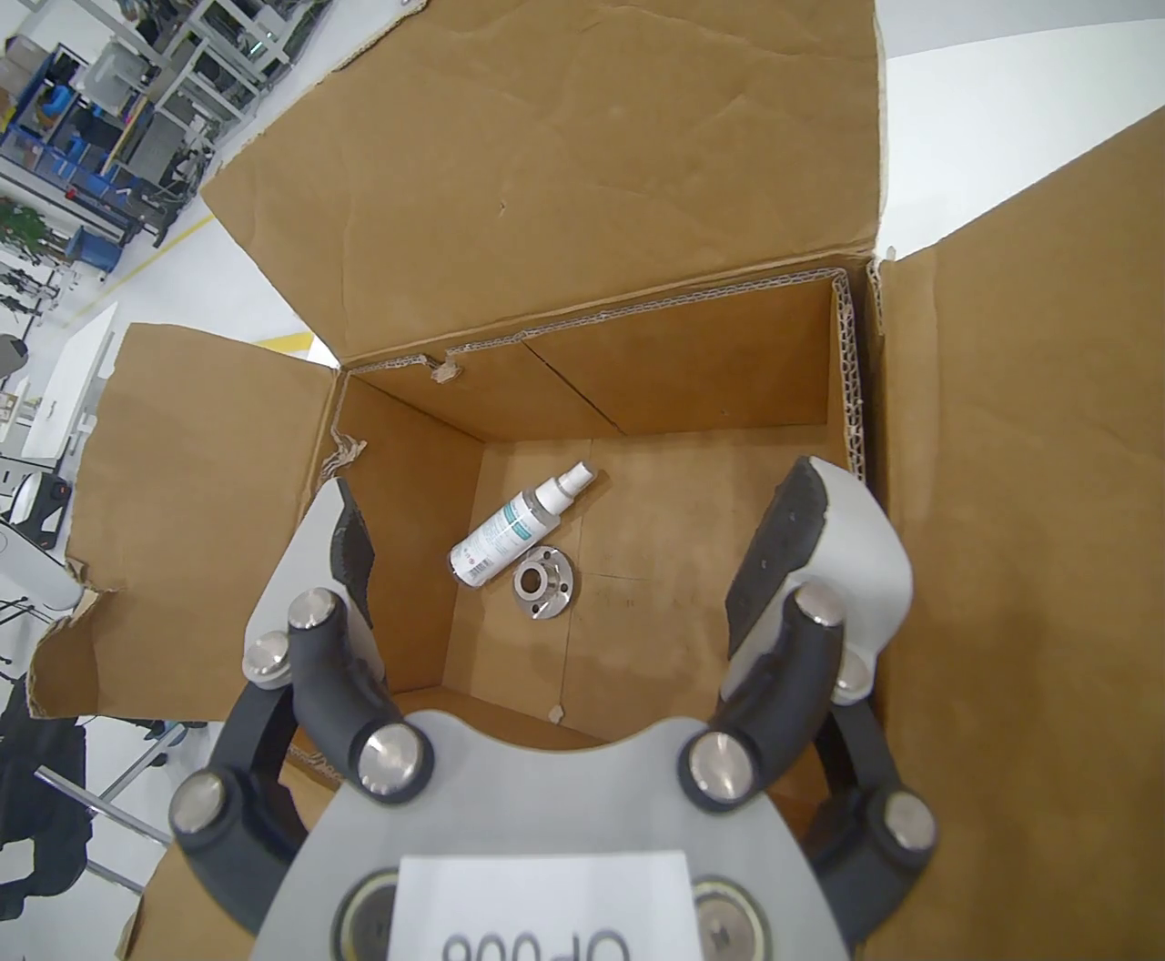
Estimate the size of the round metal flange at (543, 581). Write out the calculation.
Real size ≈ 5.5 cm
Endpoints: (543, 545), (543, 619)
Size in the image = 619 - 545 = 74 px
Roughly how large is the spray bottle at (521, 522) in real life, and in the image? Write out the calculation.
Real size ≈ 13.6 cm
Endpoints: (457, 576), (589, 467)
Size in the image = sqrt((589 - 457)^2 + (576 - 467)^2) = 171 px
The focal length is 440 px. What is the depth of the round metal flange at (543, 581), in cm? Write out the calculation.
Depth = focal length * real size / size in the image = 440 * 5.5 / 74 = 32.7 cm
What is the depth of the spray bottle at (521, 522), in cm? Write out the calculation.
Depth = focal length * real size / size in the image = 440 * 13.6 / 171 = 35.0 cm
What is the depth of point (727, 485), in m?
0.280
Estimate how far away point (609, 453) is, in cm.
34.3
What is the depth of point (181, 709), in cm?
22.6
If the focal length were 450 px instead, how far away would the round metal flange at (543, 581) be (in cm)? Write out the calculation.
Depth = focal length * real size / size in the image = 450 * 5.5 / 74 = 33.4 cm
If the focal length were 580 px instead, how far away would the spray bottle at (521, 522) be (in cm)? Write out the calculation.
Depth = focal length * real size / size in the image = 580 * 13.6 / 171 = 46.1 cm
